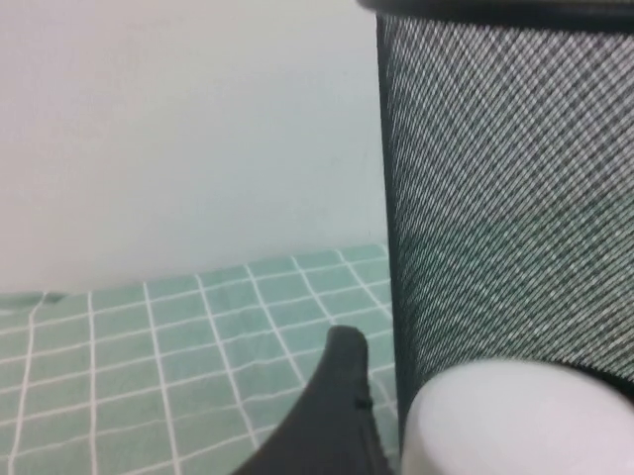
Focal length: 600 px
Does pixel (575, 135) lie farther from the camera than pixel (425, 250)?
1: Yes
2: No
2
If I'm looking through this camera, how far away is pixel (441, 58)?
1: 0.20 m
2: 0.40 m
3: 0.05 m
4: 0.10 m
1
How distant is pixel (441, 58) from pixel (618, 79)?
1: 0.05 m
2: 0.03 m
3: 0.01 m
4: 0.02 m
1
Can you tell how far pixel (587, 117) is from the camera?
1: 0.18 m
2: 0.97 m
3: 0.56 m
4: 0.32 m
1
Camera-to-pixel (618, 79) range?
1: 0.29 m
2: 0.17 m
2
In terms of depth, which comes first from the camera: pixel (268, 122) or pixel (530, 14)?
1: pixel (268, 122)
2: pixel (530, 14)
2
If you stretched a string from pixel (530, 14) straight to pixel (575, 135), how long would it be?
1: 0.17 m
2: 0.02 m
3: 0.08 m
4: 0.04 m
4
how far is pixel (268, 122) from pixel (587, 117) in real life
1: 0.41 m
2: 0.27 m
1
